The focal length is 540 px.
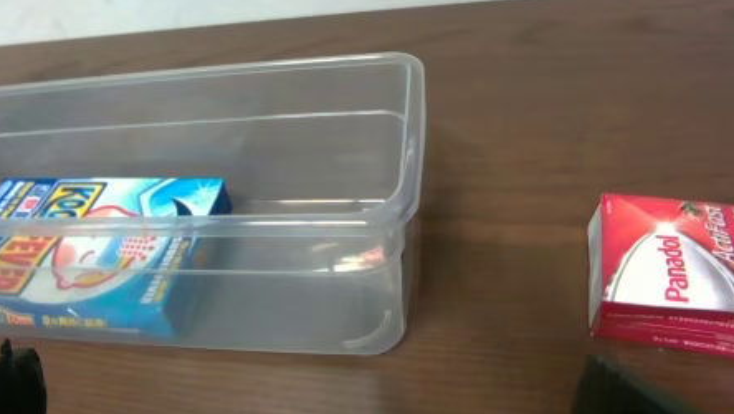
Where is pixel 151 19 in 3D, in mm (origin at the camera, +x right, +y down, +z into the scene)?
(-259, -226, 615)

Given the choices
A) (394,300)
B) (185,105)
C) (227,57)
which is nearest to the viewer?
(394,300)

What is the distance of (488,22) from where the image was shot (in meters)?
0.515

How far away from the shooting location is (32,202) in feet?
1.059

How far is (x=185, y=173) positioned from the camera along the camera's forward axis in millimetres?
348

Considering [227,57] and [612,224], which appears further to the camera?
[227,57]

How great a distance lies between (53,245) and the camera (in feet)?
0.812

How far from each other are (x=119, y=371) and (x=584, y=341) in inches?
9.00

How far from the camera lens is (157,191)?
320mm

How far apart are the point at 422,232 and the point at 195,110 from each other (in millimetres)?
153

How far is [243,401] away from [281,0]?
0.461 m

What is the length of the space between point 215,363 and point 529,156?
23.3 cm

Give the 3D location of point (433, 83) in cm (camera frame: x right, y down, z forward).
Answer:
(5.3, -10.1, 44.6)

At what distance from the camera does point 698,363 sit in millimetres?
244

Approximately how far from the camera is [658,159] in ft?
1.131

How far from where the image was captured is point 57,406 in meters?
0.255

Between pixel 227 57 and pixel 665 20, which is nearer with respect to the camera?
pixel 665 20

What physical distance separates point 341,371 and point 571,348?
0.346 feet

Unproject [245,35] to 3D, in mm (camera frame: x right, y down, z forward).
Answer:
(-134, -187, 574)

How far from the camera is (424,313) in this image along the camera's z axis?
27.7cm

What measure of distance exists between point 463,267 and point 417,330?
4.7cm

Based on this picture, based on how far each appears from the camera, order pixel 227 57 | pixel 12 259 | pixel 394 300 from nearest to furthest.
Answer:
1. pixel 394 300
2. pixel 12 259
3. pixel 227 57

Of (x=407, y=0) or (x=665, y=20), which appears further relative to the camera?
(x=407, y=0)
